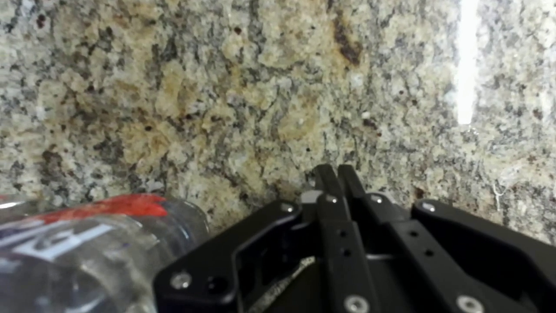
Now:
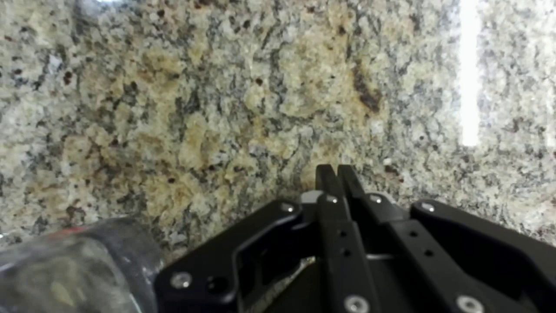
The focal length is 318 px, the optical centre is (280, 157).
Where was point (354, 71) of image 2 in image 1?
[335, 23]
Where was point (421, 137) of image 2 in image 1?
[401, 92]
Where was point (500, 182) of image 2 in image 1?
[477, 138]
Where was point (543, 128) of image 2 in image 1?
[524, 86]
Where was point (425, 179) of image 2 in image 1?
[403, 134]
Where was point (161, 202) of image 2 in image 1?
[138, 149]
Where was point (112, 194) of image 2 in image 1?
[89, 140]
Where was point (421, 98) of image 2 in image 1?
[403, 51]
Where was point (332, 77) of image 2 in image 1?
[313, 28]
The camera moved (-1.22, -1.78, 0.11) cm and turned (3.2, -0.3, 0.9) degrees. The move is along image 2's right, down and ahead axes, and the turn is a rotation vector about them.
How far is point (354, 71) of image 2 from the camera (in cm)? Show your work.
Same point in image 1: (335, 23)
Lens distortion: small
Without the rotation = (335, 23) rotated by (-3.2, 0.3, -0.9) degrees = (334, 43)
Disparity in y = 43 − 71 = -28 px
Pixels from centre = 43 − 157 = -114 px
Depth = (focal length × move down − pixels from centre × move ahead) / disparity = (318 × (-1.78) − (-114) × 0.11) / (-28) = (-566.04 − (-12.54)) / (-28) = -553.5 / (-28) = 19.8 cm
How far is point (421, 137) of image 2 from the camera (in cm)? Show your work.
Same point in image 1: (401, 92)
Lens distortion: small
Without the rotation = (401, 92) rotated by (-3.2, 0.3, -0.9) degrees = (401, 108)
Disparity in y = 108 − 137 = -29 px
Pixels from centre = 108 − 157 = -49 px
Depth = (focal length × move down − pixels from centre × move ahead) / disparity = (318 × (-1.78) − (-49) × 0.11) / (-29) = (-566.04 − (-5.39)) / (-29) = -560.65 / (-29) = 19.3 cm
